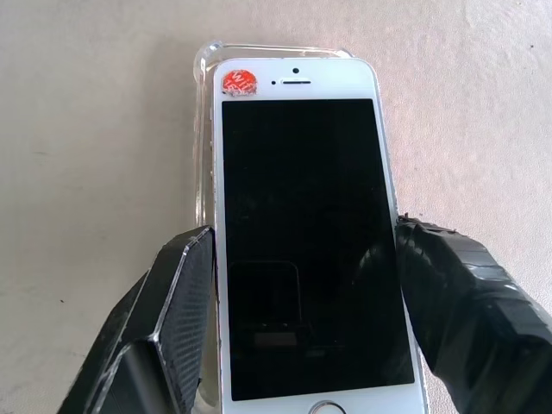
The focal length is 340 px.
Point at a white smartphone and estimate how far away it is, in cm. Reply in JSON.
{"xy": [316, 338], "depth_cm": 9.2}
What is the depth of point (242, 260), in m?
0.097
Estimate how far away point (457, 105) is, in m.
0.130
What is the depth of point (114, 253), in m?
0.103
